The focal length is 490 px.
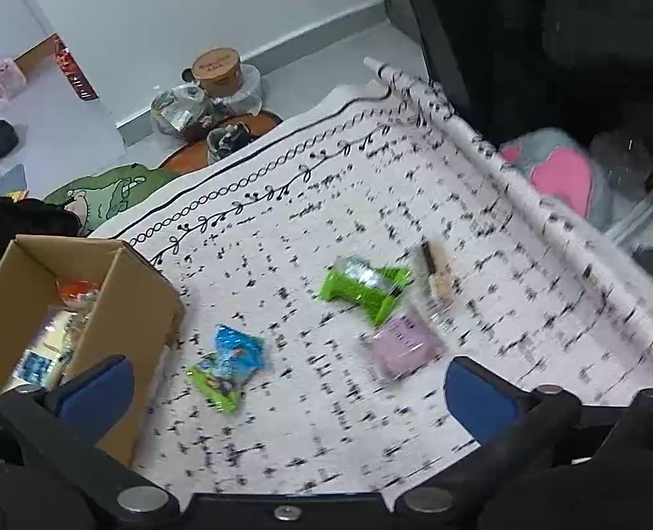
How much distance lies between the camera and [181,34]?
4.066 ft

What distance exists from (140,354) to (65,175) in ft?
4.307

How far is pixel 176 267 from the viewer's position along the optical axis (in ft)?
1.445

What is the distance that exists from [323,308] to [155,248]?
0.632 ft

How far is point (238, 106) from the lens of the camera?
1.274m

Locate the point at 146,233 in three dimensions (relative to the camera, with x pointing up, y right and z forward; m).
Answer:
(0.031, -0.181, 0.471)

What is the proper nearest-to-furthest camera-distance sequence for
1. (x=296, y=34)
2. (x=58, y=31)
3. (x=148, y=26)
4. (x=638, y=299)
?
1. (x=638, y=299)
2. (x=58, y=31)
3. (x=148, y=26)
4. (x=296, y=34)

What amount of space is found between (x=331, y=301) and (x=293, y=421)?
0.095 m

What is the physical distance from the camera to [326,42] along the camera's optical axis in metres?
1.419

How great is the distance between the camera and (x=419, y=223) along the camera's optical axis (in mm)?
390

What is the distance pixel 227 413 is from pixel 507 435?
30.5cm

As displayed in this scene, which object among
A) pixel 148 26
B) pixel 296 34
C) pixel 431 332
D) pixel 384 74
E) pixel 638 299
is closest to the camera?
pixel 638 299

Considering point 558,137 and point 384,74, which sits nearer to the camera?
point 558,137

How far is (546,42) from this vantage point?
275 millimetres

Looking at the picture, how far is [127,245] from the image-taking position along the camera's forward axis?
0.340 metres

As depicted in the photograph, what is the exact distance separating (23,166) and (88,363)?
62.66 inches

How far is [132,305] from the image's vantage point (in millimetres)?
338

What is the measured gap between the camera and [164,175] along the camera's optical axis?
125.4 cm

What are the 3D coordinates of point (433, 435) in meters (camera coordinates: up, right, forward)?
(-0.111, 0.071, 0.301)

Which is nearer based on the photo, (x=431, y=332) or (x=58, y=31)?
(x=431, y=332)

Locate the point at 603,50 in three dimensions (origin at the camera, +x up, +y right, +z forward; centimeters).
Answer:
(13.0, 17.6, 24.8)

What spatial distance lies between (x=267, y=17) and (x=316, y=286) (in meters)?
1.197

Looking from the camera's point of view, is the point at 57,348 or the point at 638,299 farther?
the point at 57,348
